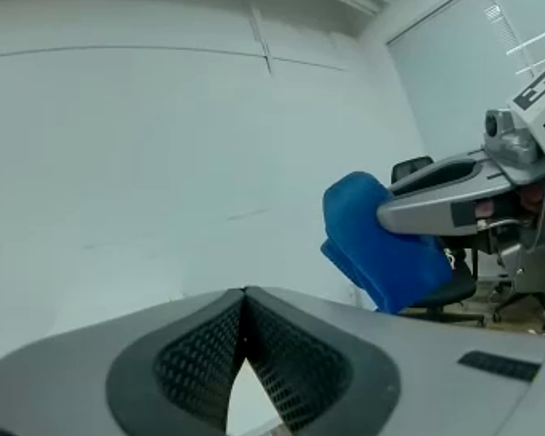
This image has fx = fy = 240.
Q: camera to the cloth at <380, 241> distance pls
(Unit: metres) Reply in plain English.
A: The cloth at <380, 241> appears at a camera distance of 0.19 metres.
Q: Which of pixel <345, 170> and pixel <45, 69> is the camera farther from? Reply in plain English.
A: Comparing pixel <345, 170> with pixel <45, 69>, the object at greater depth is pixel <345, 170>.
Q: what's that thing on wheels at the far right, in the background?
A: it looks like a dark office chair.
Q: What distance is pixel <433, 140> from the camera at? (Unit: metres) Reply in plain English.
A: The distance between the lens and pixel <433, 140> is 2.06 metres.
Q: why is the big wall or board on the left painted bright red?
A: it's not red, it's white
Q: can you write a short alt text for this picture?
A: a wrist camera view of a gripper near a whiteboard, with another gripper holding a blue cloth on the right.
